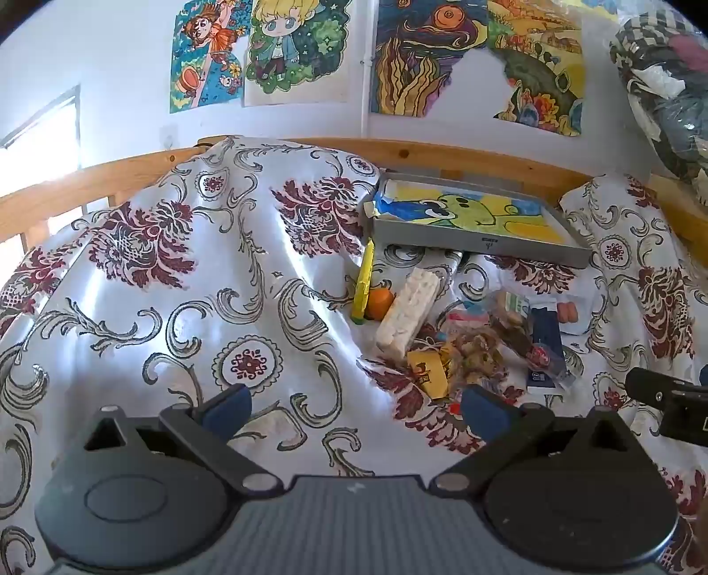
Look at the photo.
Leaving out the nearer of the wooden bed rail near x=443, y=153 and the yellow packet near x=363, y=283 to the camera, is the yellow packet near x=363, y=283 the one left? no
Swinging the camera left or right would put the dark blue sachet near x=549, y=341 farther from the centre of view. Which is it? left
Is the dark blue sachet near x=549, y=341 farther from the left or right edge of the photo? left
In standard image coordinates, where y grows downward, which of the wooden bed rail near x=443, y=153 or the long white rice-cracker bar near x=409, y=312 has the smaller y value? the wooden bed rail
